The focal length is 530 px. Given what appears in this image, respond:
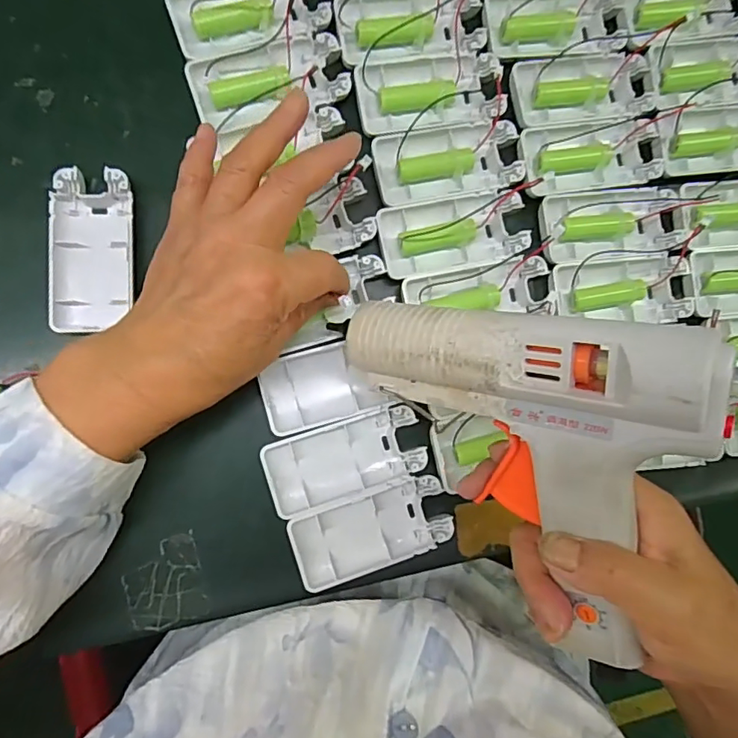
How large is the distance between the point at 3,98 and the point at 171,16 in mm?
112

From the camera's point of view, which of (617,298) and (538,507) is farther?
(617,298)

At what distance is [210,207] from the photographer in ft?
0.830

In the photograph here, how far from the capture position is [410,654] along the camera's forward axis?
10.23 inches

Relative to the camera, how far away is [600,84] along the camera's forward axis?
1.128 feet

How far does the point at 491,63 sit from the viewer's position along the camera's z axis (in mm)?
337

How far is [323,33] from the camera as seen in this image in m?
0.325

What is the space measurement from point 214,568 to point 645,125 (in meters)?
0.392

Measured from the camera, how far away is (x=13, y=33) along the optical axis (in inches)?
12.48

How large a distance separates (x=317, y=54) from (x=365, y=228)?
4.51 inches

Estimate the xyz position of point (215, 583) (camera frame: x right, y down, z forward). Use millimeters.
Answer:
(-91, 128, 313)

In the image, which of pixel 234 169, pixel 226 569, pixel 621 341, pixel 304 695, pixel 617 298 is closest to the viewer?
pixel 621 341

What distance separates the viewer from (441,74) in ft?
1.108

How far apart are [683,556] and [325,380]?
0.206 metres

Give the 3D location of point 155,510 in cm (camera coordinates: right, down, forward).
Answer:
(-12.8, 8.5, 31.5)

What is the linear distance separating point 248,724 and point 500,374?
0.185 meters

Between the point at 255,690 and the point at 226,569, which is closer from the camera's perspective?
the point at 255,690

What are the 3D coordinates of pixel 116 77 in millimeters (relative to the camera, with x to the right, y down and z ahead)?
(-157, -181, 326)

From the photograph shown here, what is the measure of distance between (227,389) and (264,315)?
4.5 centimetres

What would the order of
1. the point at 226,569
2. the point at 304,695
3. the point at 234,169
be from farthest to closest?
the point at 226,569
the point at 234,169
the point at 304,695

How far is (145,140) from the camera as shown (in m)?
0.327

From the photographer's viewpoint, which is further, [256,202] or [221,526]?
[221,526]

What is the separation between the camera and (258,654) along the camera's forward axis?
0.242 meters
